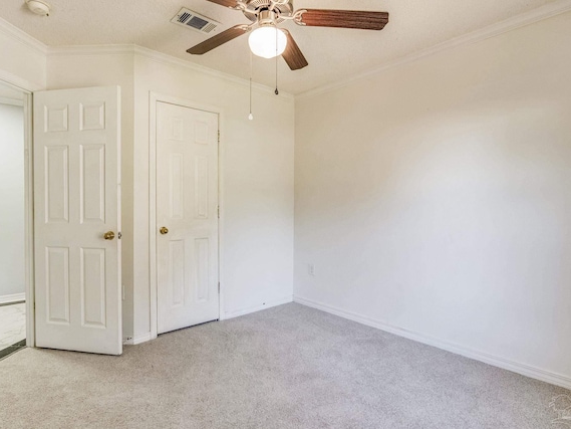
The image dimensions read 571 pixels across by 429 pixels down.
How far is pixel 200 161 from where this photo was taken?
3128mm

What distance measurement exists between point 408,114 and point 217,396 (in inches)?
106

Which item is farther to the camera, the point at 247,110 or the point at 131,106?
the point at 247,110

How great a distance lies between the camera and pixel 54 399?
1.93m

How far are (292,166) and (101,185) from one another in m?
2.15

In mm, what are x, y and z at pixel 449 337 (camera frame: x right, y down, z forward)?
(1356, 1016, 2640)

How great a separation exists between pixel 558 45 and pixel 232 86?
8.82 feet

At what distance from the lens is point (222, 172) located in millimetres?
3280

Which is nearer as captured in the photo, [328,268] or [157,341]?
[157,341]

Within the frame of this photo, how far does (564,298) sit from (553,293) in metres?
0.06

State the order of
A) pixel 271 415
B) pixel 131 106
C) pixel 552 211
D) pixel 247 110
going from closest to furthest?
pixel 271 415, pixel 552 211, pixel 131 106, pixel 247 110

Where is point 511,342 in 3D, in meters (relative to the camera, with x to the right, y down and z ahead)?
(1.64, 0.93, 2.32)

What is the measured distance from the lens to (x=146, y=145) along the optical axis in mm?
2753

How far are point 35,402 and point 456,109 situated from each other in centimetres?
355

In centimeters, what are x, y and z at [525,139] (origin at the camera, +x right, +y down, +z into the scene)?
(169, -53, 224)

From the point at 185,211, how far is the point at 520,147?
278 cm

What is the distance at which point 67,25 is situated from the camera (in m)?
2.33

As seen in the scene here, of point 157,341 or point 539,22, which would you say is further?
point 157,341

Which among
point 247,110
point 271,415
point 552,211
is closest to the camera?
point 271,415

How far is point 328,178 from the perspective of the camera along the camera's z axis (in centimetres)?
356

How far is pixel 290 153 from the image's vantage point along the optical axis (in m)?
3.93

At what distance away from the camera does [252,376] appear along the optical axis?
2220mm

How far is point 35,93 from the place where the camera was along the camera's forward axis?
2534mm
